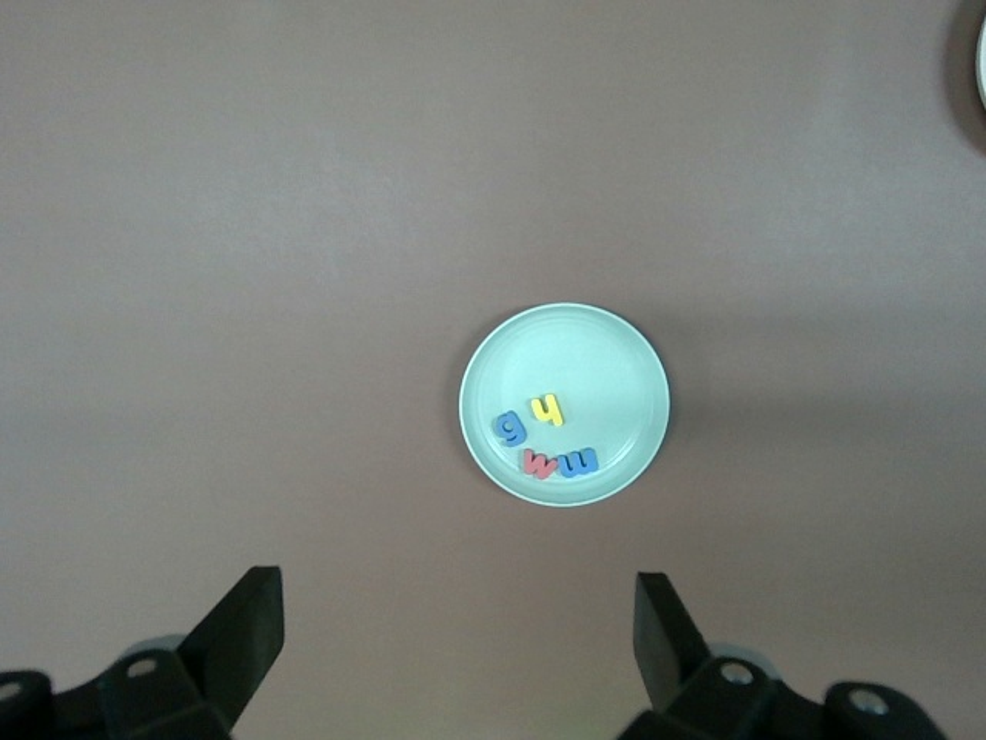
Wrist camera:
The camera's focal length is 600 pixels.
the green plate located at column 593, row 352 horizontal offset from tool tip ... 4.0 inches to the right.
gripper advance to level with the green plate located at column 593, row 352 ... 16.6 inches.
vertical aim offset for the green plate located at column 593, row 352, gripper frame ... 1.9 inches up.
